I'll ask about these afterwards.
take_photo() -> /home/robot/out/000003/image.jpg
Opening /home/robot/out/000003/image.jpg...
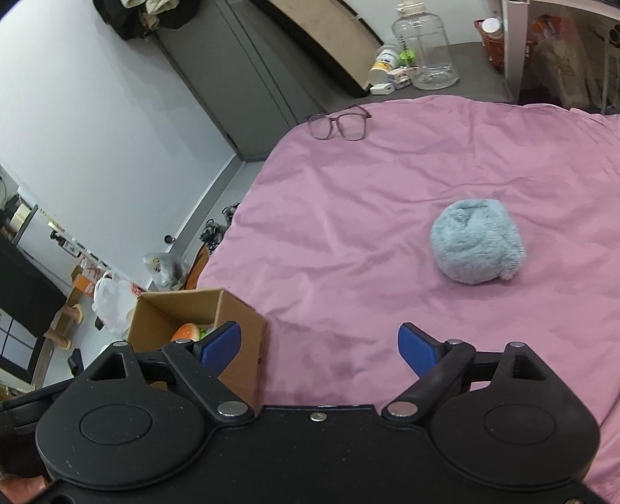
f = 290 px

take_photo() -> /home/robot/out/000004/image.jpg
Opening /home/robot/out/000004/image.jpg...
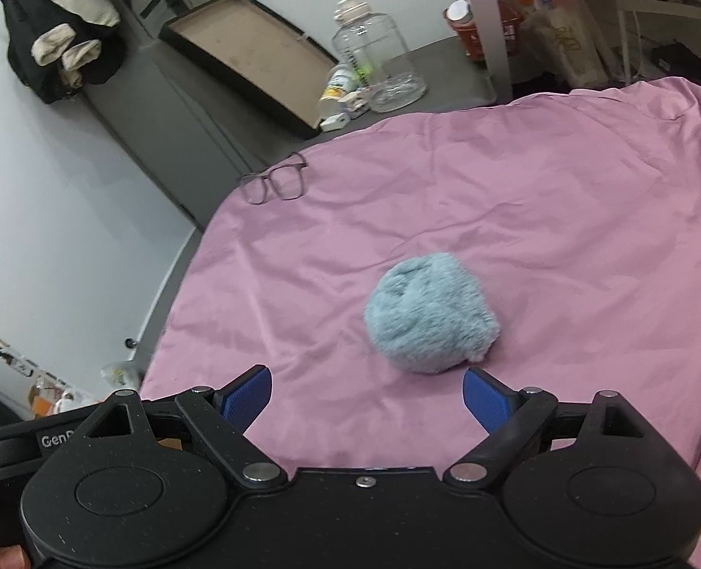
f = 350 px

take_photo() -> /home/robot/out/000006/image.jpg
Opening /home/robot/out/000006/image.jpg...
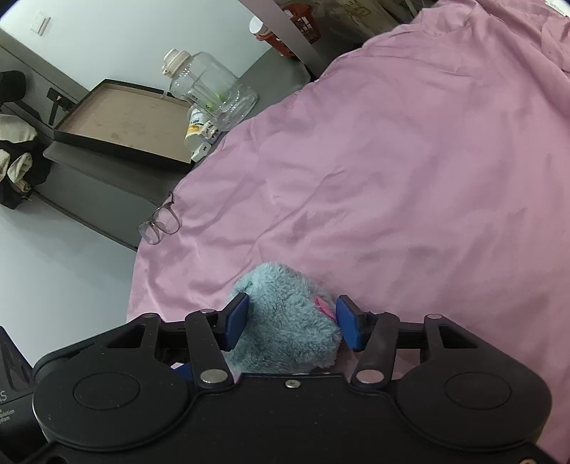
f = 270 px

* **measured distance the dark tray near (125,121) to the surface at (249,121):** 49.0 centimeters
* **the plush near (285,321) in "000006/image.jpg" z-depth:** 12.7 centimeters
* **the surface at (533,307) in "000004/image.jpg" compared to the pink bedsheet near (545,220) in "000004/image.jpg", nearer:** the surface at (533,307) in "000004/image.jpg"
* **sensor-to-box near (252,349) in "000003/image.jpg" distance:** 29.8 centimeters
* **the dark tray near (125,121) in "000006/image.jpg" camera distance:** 59.3 centimeters
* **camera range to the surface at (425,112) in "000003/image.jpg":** 42.9 centimeters
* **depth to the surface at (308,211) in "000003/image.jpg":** 42.0 centimeters
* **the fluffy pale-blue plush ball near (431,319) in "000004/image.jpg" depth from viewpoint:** 20.3 centimeters
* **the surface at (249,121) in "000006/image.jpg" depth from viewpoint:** 36.5 centimeters
